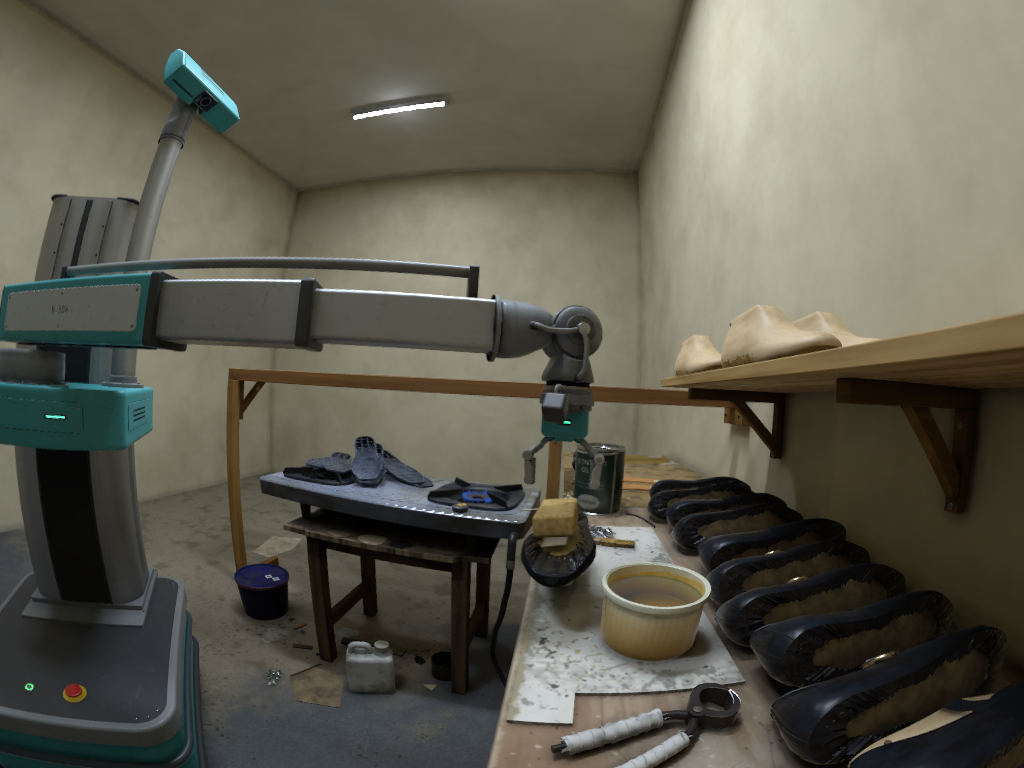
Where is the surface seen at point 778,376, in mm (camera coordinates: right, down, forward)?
(271, -8, 362)

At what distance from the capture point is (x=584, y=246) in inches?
108.69

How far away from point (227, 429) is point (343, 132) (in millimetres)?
2129

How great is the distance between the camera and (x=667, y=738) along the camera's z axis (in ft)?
0.721

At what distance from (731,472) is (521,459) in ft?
5.942

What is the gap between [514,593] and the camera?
1469mm

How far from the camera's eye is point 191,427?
2.161 m

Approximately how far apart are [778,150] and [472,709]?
1.543 meters

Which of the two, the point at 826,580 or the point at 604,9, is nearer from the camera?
the point at 826,580

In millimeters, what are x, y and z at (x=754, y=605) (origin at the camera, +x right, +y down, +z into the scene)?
(244, 223, 327)

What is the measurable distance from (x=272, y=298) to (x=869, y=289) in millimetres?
869

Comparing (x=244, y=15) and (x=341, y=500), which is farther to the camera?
(x=244, y=15)

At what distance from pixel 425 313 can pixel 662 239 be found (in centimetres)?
197.3

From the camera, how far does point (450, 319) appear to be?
467 millimetres

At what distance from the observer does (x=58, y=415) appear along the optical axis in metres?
0.330

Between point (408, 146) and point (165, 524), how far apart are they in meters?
2.783

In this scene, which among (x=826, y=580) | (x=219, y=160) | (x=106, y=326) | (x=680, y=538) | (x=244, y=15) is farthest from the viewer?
(x=219, y=160)

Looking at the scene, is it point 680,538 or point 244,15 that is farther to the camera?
point 244,15

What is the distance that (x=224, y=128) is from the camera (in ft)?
2.062

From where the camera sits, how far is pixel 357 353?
2.947m

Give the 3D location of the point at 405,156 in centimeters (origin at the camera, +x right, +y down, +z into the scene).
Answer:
(-77.6, -165.8, 264.2)

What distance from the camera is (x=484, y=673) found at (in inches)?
37.32

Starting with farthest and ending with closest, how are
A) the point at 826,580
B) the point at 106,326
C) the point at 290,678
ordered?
1. the point at 290,678
2. the point at 106,326
3. the point at 826,580
